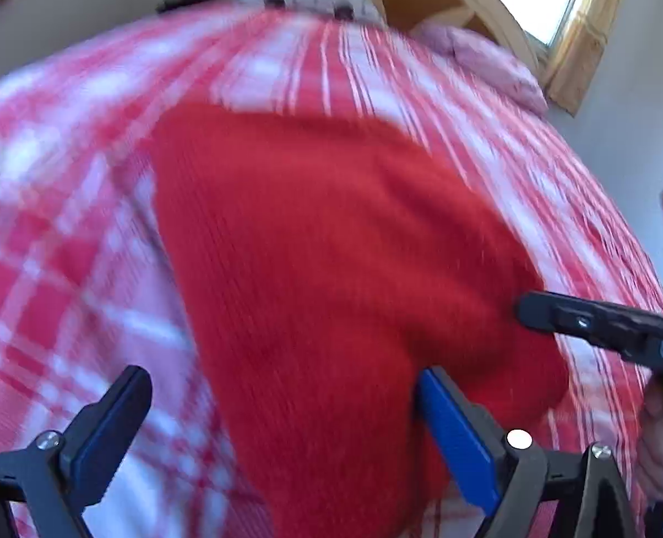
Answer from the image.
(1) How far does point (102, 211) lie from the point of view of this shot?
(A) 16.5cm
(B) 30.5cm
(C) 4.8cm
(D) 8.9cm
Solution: A
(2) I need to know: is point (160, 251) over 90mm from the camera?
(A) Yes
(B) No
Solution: A
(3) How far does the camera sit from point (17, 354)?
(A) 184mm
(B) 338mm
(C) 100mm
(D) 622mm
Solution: C
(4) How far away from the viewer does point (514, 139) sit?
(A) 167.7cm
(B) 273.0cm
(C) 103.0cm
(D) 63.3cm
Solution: D
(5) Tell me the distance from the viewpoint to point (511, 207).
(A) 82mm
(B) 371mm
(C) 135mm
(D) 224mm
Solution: B
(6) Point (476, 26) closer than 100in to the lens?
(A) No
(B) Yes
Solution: B
